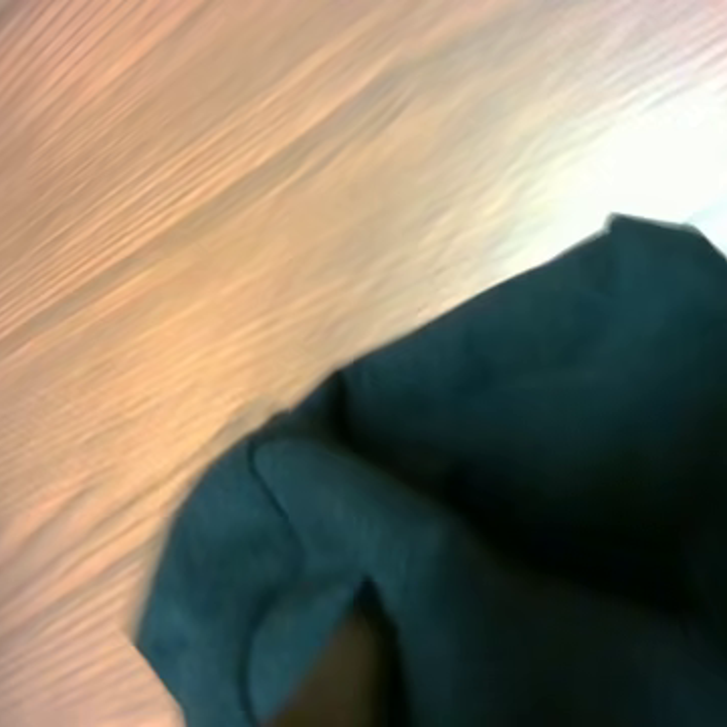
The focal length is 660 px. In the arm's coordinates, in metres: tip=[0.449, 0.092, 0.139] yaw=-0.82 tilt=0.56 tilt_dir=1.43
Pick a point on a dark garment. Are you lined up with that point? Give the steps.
Dark garment: at (586, 477)
Going straight down, the gripper lands at: (553, 471)
Offset right in the picture ~ 0.010 m
Offset up in the picture ~ -0.001 m
Picture right, in the arm's axes = (cos(yaw), sin(yaw)) = (cos(-0.82), sin(-0.82)) = (0.682, -0.731)
Picture up, in the arm's axes = (-sin(yaw), cos(yaw)) = (0.731, 0.682)
Move = offset right * picture right + offset up * picture up = 0.010 * (0.682, -0.731) + (-0.001) * (0.731, 0.682) = (0.006, -0.008) m
Target = tip + move = (0.449, 0.092) + (0.006, -0.008) = (0.455, 0.084) m
Distance to move = sqrt(0.006**2 + (-0.008)**2) = 0.010 m
Lined up (within 0.02 m)? 0.010 < 0.02, so yes
